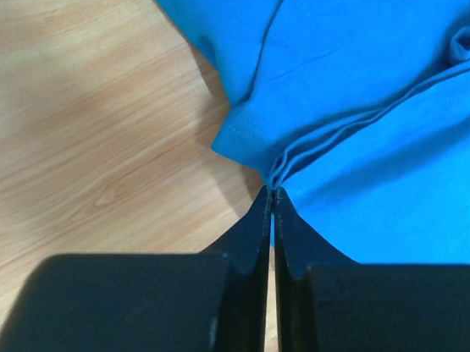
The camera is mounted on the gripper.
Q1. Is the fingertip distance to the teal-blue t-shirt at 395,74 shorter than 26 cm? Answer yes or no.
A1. yes

